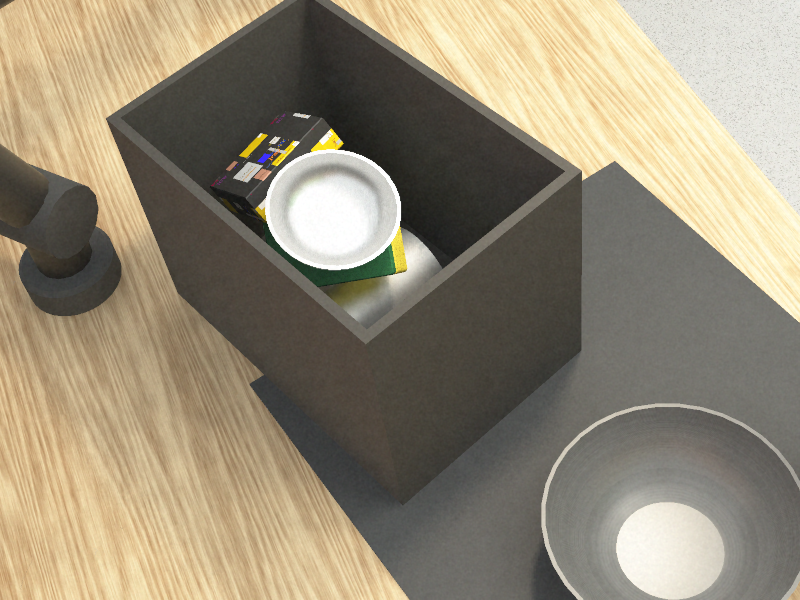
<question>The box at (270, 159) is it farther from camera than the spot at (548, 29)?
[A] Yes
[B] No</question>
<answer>B</answer>
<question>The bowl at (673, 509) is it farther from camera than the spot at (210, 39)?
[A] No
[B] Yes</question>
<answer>A</answer>
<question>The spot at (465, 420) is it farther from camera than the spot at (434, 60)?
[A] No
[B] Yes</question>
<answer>A</answer>
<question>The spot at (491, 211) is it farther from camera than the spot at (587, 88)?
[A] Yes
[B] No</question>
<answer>B</answer>
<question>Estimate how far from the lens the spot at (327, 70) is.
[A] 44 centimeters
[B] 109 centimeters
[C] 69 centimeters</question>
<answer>B</answer>
